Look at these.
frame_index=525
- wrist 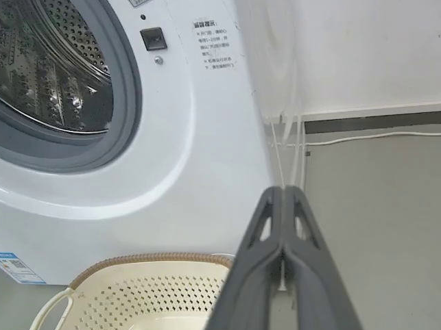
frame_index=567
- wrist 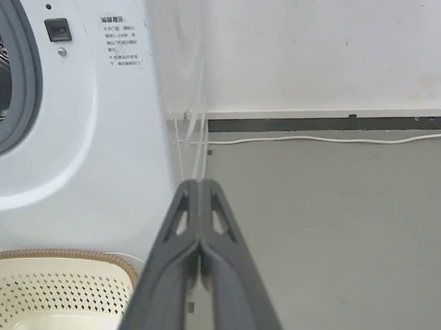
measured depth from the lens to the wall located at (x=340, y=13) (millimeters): 800
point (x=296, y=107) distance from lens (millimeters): 944
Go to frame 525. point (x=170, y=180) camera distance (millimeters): 470
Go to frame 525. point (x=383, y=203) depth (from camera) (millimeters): 712
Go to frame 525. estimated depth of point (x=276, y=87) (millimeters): 488
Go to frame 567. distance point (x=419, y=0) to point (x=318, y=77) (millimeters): 262
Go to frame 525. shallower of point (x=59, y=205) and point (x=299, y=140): point (x=59, y=205)
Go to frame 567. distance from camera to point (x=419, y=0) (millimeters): 782
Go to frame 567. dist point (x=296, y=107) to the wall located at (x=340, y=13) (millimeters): 247
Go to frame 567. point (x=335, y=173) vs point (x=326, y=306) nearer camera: point (x=326, y=306)
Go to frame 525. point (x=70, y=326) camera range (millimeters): 555
